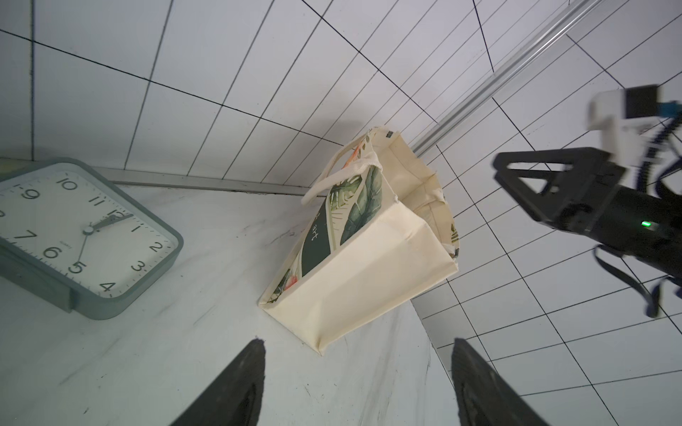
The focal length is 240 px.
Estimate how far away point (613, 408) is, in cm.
46.8
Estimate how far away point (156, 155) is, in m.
0.349
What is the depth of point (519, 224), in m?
0.560
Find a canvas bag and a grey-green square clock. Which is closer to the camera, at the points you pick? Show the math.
Canvas bag: at (369, 273), depth ~ 31.5 cm
Grey-green square clock: at (85, 236), depth ~ 23.5 cm
Comparison: 23.5 < 31.5
Closer: grey-green square clock
